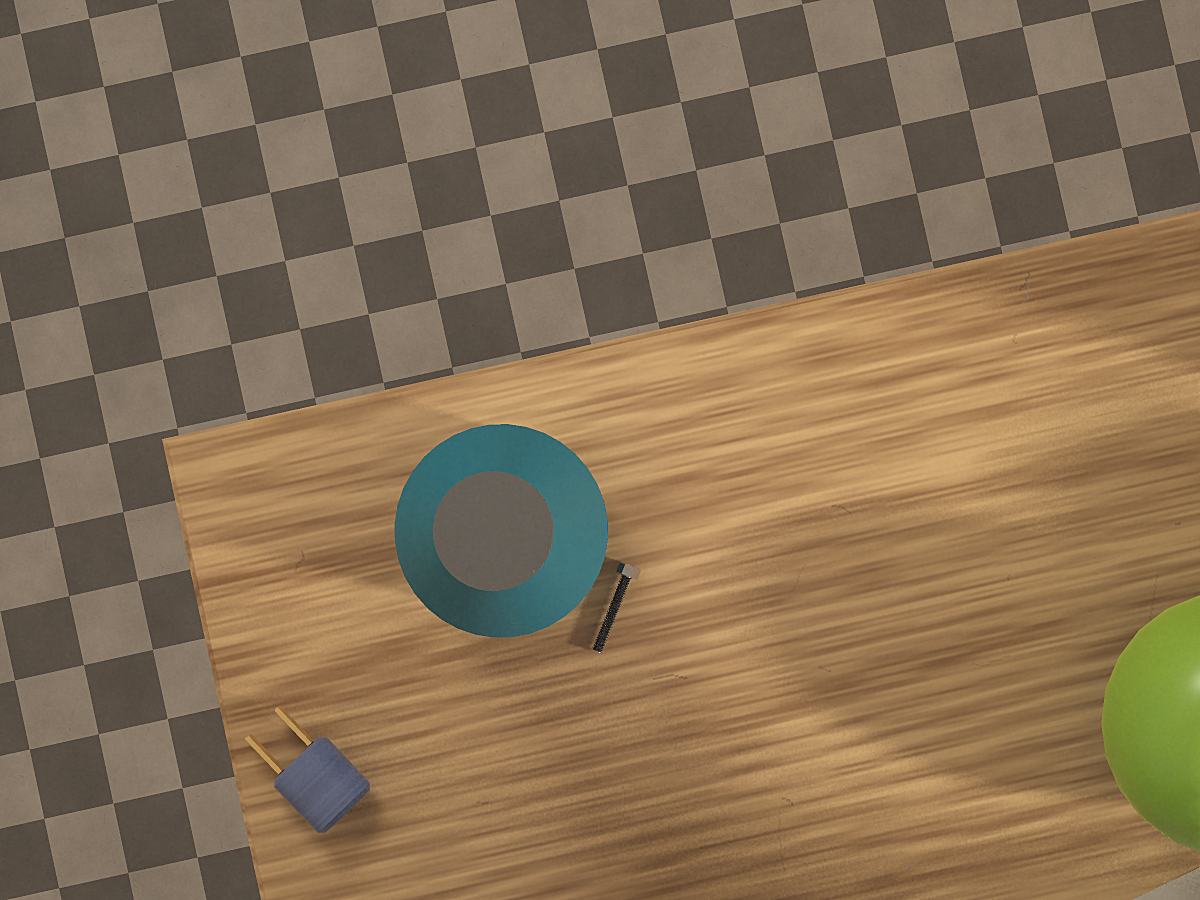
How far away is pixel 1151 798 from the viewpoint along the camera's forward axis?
686 mm

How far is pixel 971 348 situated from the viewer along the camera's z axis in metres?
0.744

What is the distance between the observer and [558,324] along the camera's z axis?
5.331ft

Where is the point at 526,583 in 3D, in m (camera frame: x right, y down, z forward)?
(-0.019, 0.035, 0.606)

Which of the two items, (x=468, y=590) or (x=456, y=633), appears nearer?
(x=468, y=590)

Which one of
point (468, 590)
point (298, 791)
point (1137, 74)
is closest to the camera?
point (468, 590)

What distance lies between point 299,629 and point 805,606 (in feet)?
0.527

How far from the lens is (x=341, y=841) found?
2.426 feet

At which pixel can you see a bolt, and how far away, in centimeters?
(617, 600), 73.7 centimeters

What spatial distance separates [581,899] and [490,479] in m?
0.205

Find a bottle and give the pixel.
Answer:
[501, 530]

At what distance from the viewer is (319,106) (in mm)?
1630

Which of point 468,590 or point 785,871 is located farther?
point 785,871

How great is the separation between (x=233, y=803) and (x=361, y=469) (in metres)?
0.921

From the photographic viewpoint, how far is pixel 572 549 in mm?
615

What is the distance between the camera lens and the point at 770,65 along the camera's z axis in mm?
1631

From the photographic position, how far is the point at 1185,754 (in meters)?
0.673

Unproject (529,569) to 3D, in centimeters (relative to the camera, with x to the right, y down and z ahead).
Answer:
(-1.8, 3.0, 58.4)

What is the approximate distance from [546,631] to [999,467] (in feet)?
0.502
